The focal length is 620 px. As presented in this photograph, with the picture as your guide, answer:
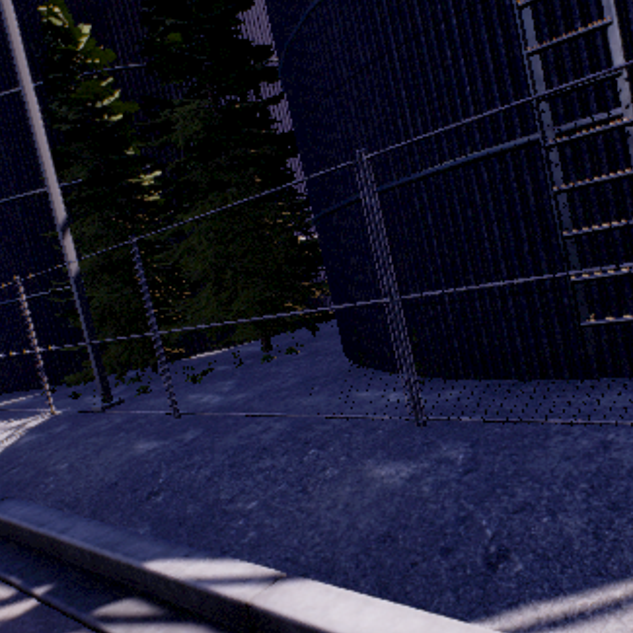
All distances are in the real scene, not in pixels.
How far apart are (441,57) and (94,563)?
676 cm

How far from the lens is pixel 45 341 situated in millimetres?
20979

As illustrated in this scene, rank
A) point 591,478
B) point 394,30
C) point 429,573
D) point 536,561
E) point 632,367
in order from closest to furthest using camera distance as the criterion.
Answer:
point 536,561, point 429,573, point 591,478, point 632,367, point 394,30

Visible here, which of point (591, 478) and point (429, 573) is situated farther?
point (591, 478)

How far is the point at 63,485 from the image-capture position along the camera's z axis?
9.31 m

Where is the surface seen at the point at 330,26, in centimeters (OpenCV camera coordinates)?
(26, -449, 952)

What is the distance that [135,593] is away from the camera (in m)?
4.89

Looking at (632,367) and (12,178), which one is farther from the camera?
(12,178)

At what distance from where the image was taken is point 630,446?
5.02m

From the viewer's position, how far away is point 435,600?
13.7 feet

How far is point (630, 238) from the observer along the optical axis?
6563 millimetres

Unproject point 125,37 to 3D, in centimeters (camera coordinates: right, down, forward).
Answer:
(-574, -859, 1963)

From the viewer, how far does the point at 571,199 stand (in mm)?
6854

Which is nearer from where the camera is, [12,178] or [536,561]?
[536,561]

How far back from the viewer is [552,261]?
23.8ft

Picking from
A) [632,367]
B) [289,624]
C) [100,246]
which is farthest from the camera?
[100,246]

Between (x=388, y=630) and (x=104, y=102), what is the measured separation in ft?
56.7

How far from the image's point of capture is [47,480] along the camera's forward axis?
9.83 meters

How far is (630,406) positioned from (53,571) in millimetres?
5549

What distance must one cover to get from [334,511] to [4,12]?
1270 cm

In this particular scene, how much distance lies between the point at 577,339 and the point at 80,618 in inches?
226

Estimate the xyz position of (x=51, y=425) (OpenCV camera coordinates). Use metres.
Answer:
(-5.31, 2.21, 13.47)

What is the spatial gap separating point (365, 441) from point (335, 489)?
38.1 inches
